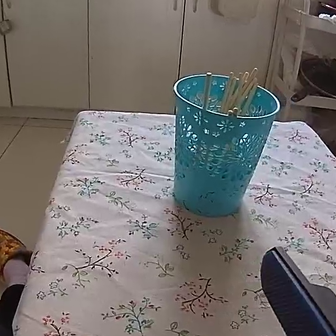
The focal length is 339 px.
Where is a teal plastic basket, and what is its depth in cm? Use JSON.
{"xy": [220, 155], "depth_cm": 37.9}
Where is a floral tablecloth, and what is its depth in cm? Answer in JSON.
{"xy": [180, 281], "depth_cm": 34.8}
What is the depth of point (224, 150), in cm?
37.3
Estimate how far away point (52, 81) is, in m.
1.409
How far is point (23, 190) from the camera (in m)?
1.134
